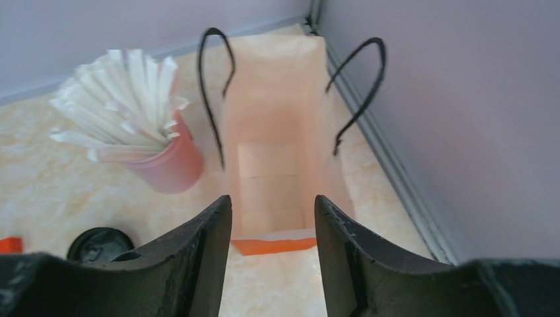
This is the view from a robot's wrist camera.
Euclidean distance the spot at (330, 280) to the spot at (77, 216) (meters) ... 0.537
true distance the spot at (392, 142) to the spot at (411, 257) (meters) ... 0.536
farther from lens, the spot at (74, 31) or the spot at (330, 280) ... spot at (74, 31)
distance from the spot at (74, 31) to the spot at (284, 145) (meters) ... 0.443
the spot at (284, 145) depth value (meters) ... 0.560
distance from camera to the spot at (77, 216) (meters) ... 0.490
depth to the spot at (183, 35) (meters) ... 0.624
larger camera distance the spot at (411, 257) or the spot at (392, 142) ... spot at (392, 142)
